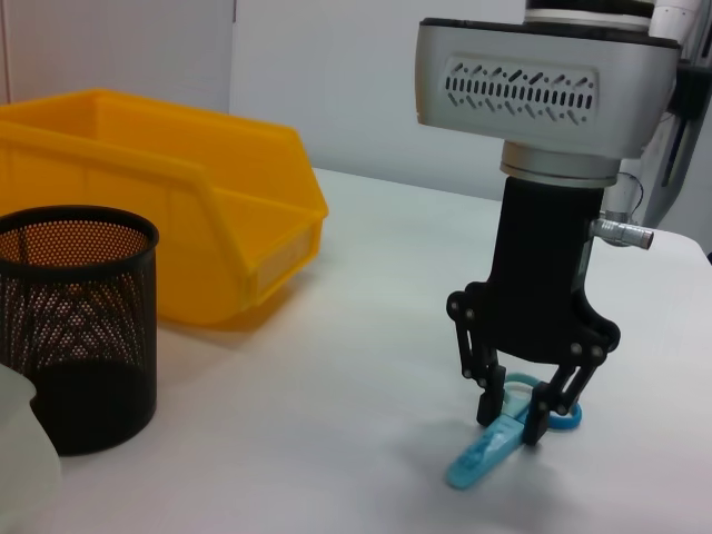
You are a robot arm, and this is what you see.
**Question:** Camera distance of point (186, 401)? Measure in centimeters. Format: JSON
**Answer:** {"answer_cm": 39.2}

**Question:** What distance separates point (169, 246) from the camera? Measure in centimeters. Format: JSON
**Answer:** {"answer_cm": 43.8}

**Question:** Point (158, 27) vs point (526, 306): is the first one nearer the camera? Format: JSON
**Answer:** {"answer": false}

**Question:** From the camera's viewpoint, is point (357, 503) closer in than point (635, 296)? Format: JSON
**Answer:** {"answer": true}

